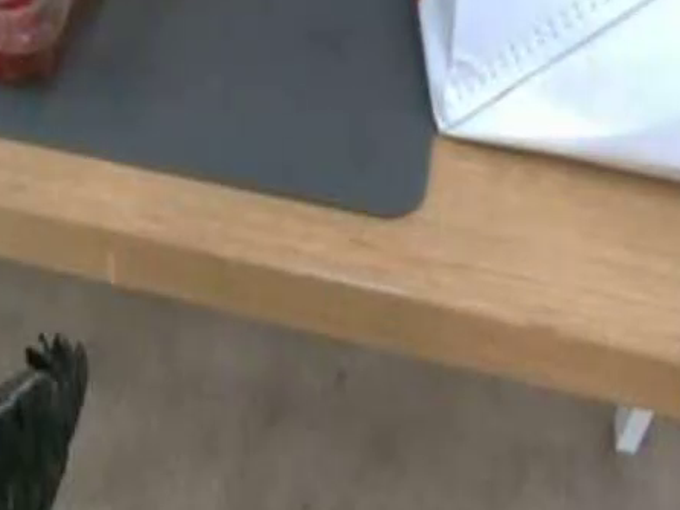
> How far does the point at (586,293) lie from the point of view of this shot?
That's 27 cm.
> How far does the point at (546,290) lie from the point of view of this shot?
That's 27 cm.
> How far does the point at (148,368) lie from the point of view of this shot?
That's 121 cm.
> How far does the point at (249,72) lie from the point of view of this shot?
That's 32 cm.
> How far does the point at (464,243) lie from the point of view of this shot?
That's 28 cm.
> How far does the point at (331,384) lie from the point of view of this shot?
That's 121 cm.
